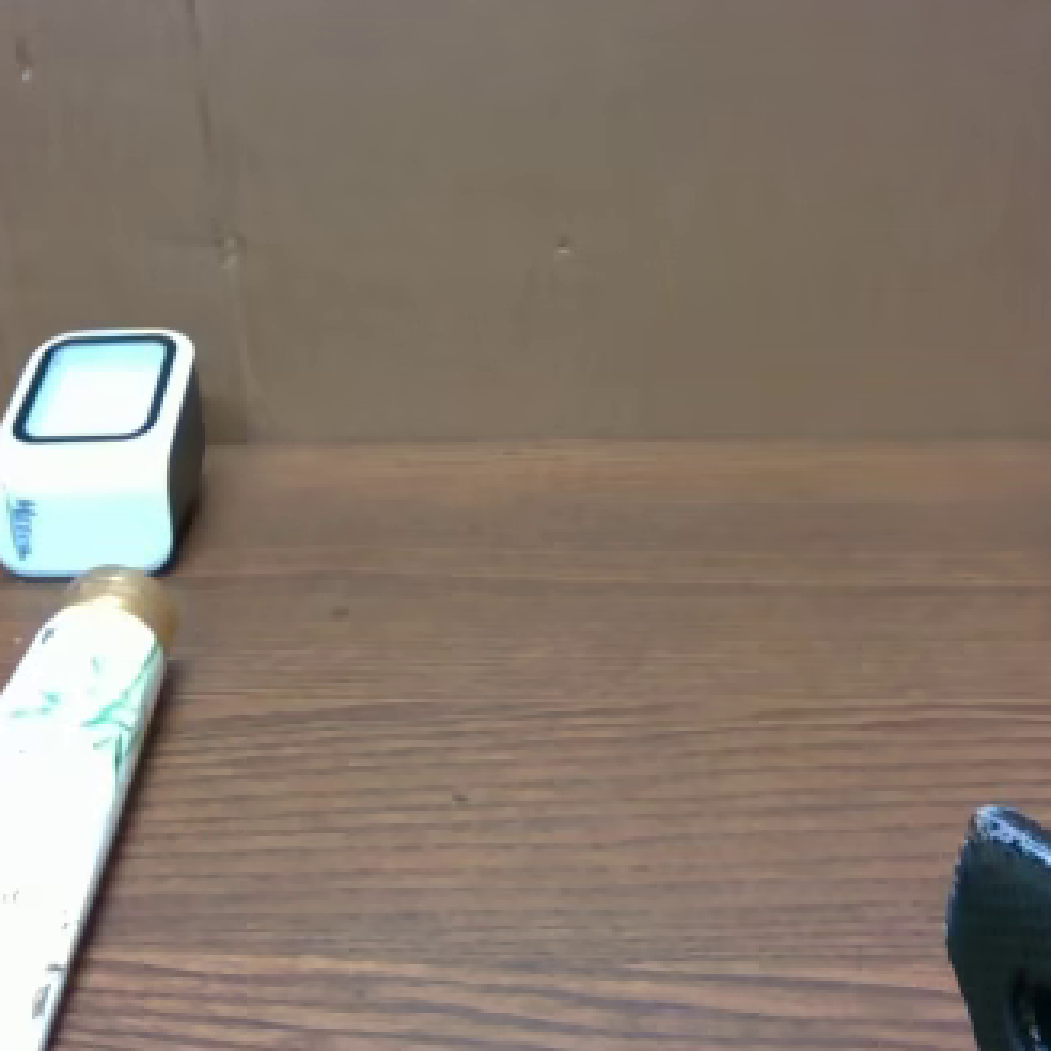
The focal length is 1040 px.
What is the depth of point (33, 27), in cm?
56.4
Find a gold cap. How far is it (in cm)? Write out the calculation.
Pixel: (126, 587)
Opposite edges: (79, 579), (176, 620)
Size in the image = sqrt((176 - 79)**2 + (620 - 579)**2) = 105 px
Physical size ~ 4.3 cm
Depth = focal length * physical size / size in the image = 1040 * 4.3 / 105 = 42.6 cm
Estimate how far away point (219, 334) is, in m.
0.634
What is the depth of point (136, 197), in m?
0.601
